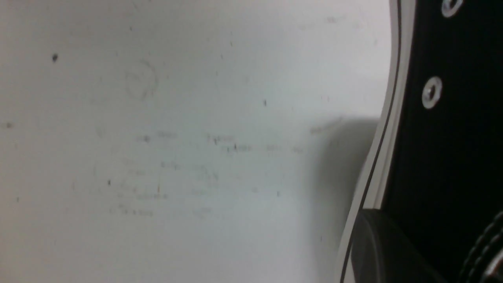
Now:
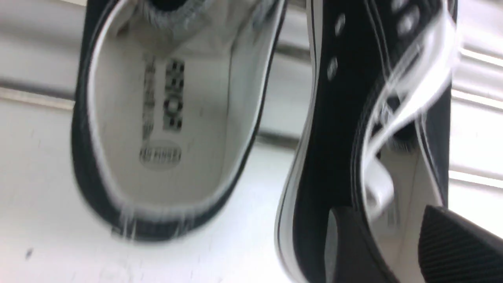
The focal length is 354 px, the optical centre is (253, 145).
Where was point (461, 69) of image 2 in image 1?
out of view
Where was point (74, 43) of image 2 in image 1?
out of view
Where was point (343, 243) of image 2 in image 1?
on the gripper
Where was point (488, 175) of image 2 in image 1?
out of view
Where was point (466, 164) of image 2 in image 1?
out of view
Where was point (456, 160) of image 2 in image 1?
out of view
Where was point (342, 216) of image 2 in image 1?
on the gripper
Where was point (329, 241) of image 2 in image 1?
on the gripper
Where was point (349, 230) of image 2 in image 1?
on the gripper
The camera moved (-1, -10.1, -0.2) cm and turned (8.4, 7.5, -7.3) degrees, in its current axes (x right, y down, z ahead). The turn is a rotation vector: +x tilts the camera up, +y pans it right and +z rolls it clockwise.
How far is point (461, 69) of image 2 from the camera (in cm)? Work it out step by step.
In image 1: out of view, so can't triangulate
Depth by eye ~ 34.4 cm
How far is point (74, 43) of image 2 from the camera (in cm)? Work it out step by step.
In image 1: out of view, so can't triangulate
Depth by eye ~ 24.8 cm
